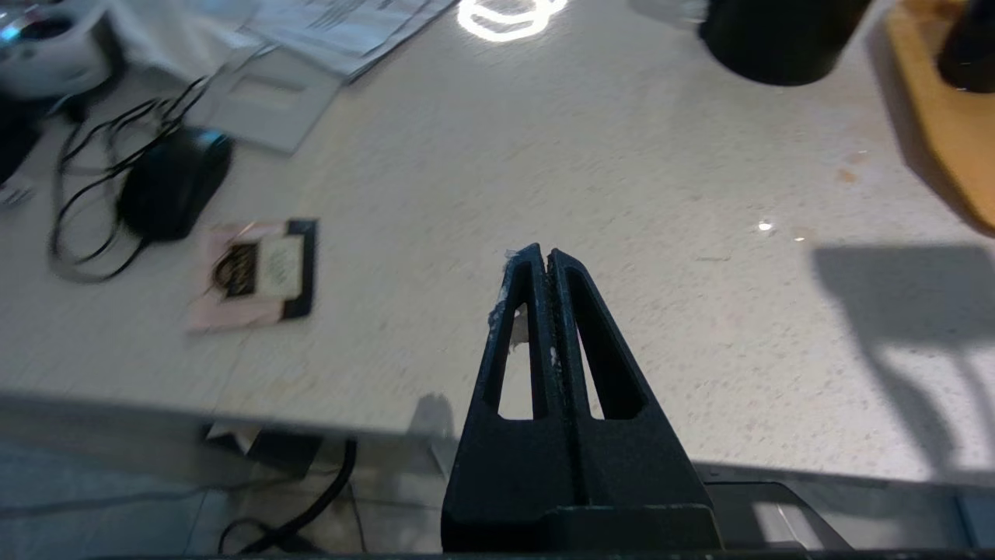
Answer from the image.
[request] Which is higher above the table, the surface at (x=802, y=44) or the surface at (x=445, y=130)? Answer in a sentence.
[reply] It's the surface at (x=802, y=44).
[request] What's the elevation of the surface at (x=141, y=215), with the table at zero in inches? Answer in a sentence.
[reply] It's 0.7 inches up.
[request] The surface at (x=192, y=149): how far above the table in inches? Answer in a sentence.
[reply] Its height is 1.0 inches.
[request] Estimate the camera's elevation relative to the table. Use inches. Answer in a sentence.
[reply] The camera is at 13.0 inches.
